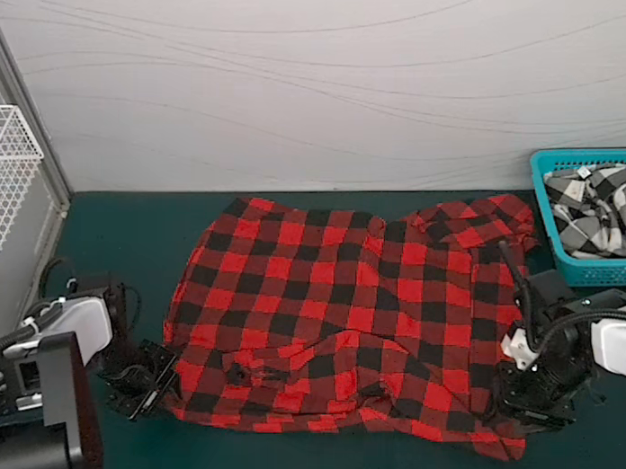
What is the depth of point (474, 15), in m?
0.981
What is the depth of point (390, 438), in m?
0.926
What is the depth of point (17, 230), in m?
0.759
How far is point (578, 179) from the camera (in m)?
1.164
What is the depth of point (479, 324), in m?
1.042
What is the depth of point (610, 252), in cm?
108.2
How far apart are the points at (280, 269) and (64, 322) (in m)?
0.520
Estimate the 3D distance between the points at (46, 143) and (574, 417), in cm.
97.6
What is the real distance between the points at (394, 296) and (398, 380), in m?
0.178
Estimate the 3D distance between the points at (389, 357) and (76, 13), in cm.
70.2
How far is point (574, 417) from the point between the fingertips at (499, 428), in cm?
11.2
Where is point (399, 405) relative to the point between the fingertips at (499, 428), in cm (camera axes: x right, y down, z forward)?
-13.4, -2.4, 2.9
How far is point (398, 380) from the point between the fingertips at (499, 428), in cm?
15.6
